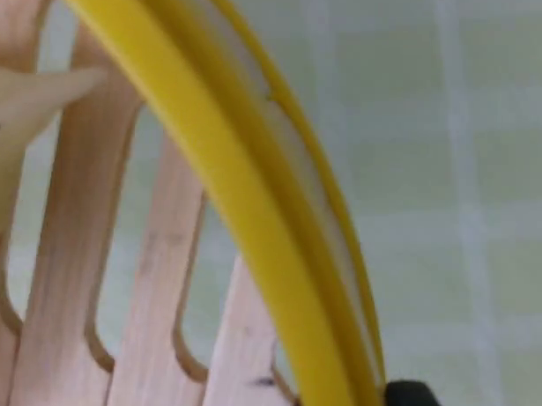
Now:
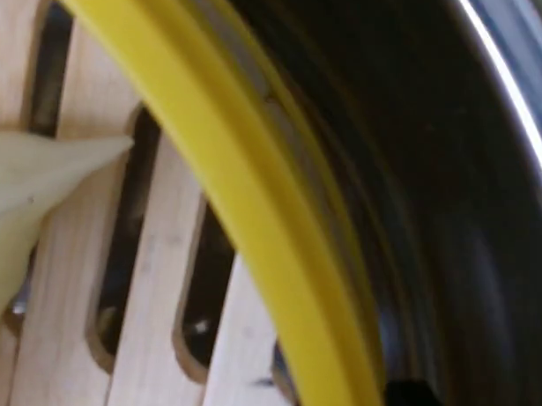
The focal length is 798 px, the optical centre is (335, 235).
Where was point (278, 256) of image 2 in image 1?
moved
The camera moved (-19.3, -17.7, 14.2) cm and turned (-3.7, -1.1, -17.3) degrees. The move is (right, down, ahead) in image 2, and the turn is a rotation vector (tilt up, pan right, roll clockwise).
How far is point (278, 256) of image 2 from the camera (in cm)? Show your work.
Same point in image 1: it moved, so can't triangulate
Estimated depth ~ 7.2 cm
